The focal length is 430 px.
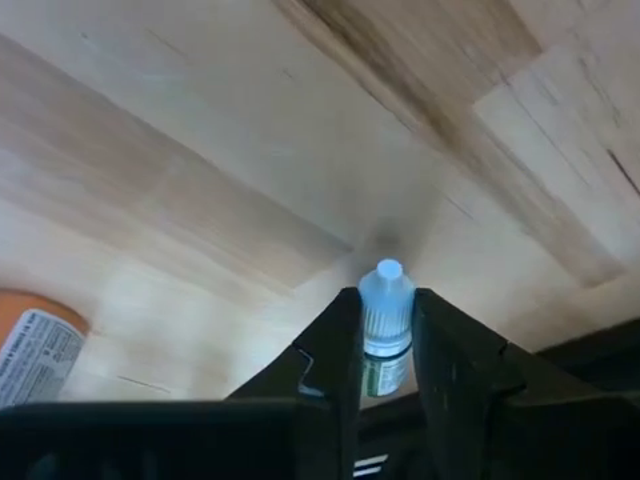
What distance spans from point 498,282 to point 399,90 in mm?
65

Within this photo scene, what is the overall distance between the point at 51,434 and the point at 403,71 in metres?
0.066

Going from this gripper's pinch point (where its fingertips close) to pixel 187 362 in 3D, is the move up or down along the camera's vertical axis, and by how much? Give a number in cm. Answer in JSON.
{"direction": "down", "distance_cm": 2.8}

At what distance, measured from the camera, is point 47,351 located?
0.135 meters

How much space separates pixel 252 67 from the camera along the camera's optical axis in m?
0.074

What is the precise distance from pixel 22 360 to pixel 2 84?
0.082m

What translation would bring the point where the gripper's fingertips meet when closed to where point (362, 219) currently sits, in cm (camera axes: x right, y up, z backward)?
(-0.9, 2.3, 0.8)

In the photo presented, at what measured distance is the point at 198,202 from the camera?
0.101 m

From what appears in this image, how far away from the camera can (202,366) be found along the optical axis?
6.76 inches

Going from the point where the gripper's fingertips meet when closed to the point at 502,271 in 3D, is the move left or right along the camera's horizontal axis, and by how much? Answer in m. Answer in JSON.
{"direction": "right", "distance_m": 0.029}

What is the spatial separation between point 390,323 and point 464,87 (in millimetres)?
58

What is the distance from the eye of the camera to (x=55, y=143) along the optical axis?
90mm

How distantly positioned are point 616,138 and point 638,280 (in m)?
0.053

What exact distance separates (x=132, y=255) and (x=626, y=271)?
129 millimetres

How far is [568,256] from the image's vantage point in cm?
10.4

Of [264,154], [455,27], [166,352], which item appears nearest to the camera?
[455,27]

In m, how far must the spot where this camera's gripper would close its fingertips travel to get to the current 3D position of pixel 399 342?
0.008

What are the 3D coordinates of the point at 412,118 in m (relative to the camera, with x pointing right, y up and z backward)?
(0.017, 0.022, -0.078)

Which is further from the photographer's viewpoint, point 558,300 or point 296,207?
point 558,300

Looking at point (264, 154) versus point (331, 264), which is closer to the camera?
point (264, 154)

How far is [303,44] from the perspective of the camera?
70 millimetres

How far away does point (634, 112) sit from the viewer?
2.85 inches

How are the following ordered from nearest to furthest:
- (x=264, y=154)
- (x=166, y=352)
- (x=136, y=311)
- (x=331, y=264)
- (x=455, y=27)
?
(x=455, y=27), (x=264, y=154), (x=331, y=264), (x=136, y=311), (x=166, y=352)

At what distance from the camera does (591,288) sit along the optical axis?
0.114 metres

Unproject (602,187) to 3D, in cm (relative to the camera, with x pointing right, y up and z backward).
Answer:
(5.9, 1.1, -8.6)

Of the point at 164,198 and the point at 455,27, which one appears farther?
the point at 164,198

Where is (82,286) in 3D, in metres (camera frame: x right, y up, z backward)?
(-0.069, -0.013, -0.133)
